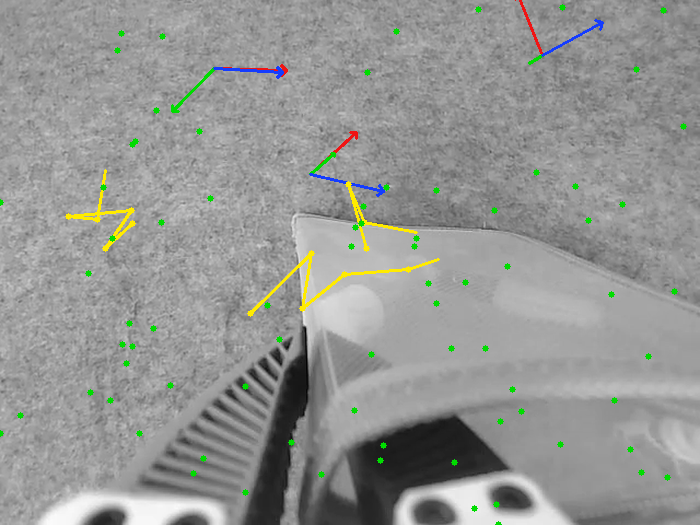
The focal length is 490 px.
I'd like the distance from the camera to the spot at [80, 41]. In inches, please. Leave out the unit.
12.6
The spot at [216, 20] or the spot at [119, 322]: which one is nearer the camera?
spot at [119, 322]
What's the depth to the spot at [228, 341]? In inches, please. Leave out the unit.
10.7
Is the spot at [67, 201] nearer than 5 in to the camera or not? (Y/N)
N
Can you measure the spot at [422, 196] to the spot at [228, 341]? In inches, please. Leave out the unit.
5.5
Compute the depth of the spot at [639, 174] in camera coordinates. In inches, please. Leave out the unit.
11.9
